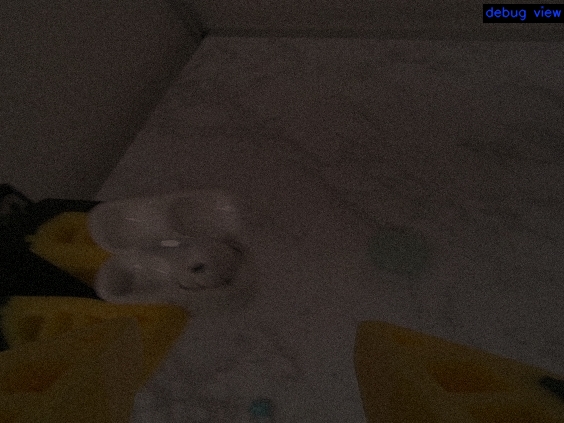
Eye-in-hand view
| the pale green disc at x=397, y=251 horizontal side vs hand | Right. |
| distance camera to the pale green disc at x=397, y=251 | 0.434 m. |
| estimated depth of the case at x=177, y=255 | 0.145 m. |
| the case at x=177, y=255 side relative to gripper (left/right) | Left. |
